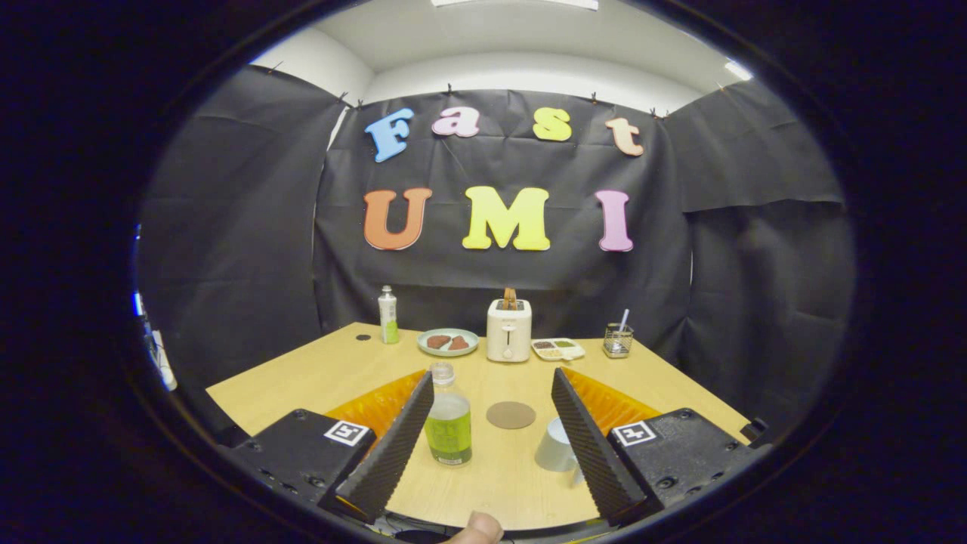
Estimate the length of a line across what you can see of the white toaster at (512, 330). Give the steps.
Actual span ≈ 11.9 cm
Edges: (486, 330), (530, 330)
Span in pixels = 530 - 486 = 44 px
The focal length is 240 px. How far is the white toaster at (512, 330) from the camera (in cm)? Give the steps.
Depth = focal length × actual span / span in pixels = 240 × 11.9 / 44 = 64.9 cm
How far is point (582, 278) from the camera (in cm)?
90.6
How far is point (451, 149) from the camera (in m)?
0.939
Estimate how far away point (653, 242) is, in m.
0.882
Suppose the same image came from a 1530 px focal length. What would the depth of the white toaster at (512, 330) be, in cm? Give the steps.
Depth = focal length × actual span / span in pixels = 1530 × 11.9 / 44 = 413.8 cm
